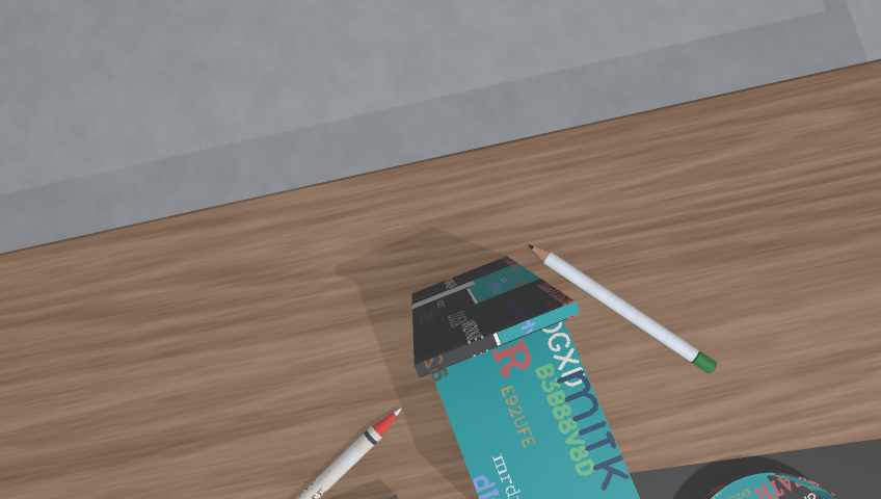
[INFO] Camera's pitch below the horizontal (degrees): 78°
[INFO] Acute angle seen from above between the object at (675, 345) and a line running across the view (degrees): 35°
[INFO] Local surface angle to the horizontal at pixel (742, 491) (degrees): 0°
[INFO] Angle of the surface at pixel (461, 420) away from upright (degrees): 90°
